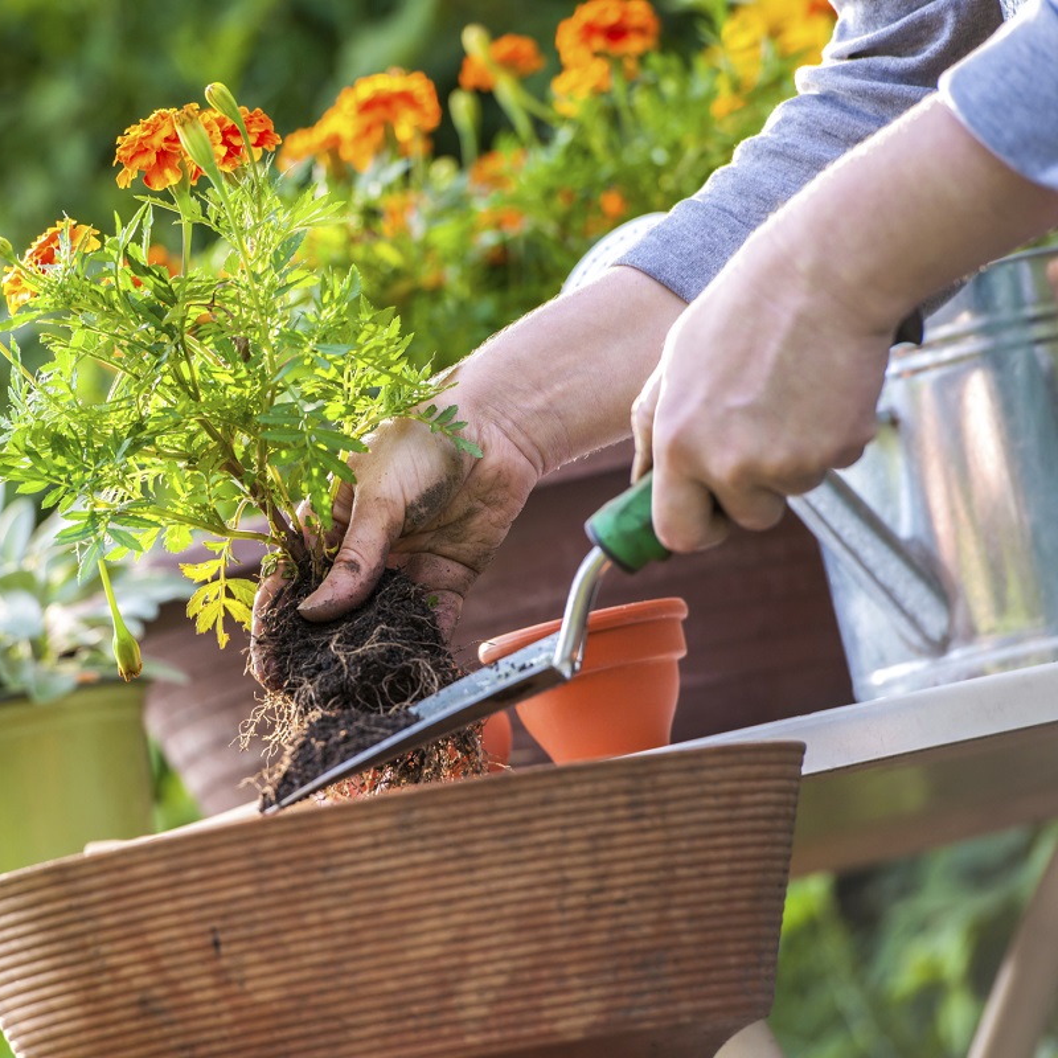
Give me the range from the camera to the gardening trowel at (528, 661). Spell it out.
Thirty-nine inches
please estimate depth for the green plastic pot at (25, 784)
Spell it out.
Sixty-four inches
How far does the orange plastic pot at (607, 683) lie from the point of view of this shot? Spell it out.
Forty-six inches
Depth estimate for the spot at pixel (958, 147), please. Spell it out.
Thirty-eight inches
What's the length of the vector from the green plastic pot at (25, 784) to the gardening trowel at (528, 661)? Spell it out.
Twenty-seven inches
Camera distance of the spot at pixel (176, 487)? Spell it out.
Forty-four inches
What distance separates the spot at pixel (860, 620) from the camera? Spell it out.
Fifty-two inches
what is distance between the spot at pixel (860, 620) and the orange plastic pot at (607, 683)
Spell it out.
Eight inches
